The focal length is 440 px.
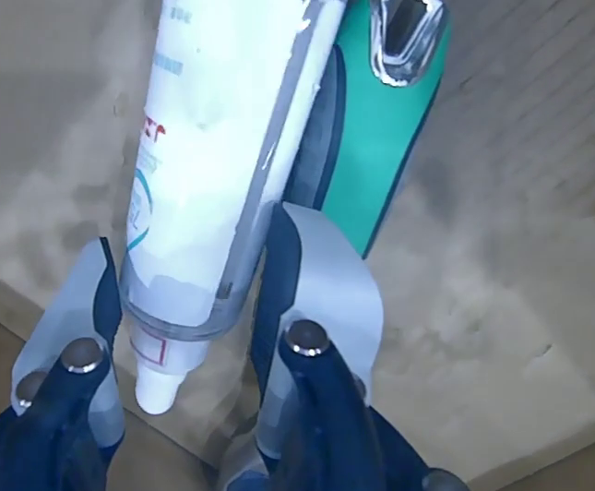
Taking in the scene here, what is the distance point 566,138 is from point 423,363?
0.304ft

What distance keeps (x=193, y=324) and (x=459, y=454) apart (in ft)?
0.49

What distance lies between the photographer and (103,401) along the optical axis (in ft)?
0.27

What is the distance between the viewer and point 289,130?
98 millimetres

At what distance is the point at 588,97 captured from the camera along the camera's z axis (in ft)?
0.46

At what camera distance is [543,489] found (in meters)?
0.21

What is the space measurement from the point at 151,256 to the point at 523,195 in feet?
0.38

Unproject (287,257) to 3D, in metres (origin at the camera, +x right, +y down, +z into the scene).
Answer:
(-0.003, 0.004, 0.105)

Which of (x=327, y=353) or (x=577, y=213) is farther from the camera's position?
(x=577, y=213)

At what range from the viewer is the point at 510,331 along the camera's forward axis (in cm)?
18.0

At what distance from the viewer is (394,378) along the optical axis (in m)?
0.19

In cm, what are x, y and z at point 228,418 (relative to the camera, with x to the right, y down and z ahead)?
(-3.0, 7.6, 19.5)

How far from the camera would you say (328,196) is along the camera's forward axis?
0.12m

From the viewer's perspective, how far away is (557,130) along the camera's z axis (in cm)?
14.3

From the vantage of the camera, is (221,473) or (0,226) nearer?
(0,226)

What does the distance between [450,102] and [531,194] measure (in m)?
0.04

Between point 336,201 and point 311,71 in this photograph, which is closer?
point 311,71

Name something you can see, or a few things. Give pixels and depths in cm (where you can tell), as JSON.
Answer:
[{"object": "clear bottle", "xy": [222, 122]}, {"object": "box floor", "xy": [463, 289], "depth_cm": 16.9}]
